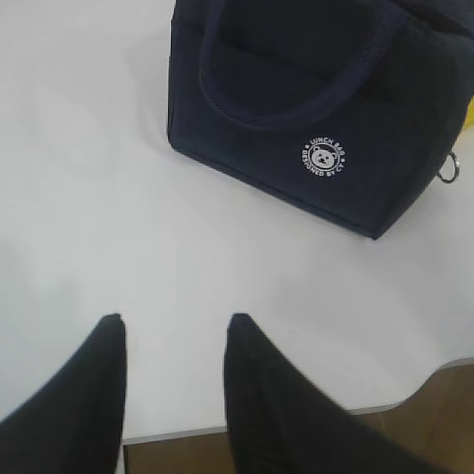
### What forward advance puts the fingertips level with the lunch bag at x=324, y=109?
10.1 in.

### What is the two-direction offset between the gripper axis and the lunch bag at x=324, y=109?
4.3 in right and 1.0 in up.

